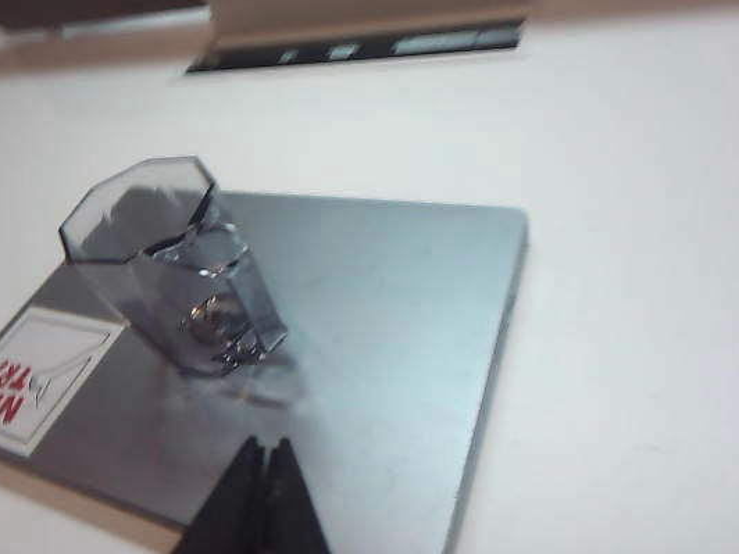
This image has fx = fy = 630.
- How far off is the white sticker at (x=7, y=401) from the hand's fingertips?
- 346mm
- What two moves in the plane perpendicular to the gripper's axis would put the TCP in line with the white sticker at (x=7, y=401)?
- left: 188mm and down: 211mm
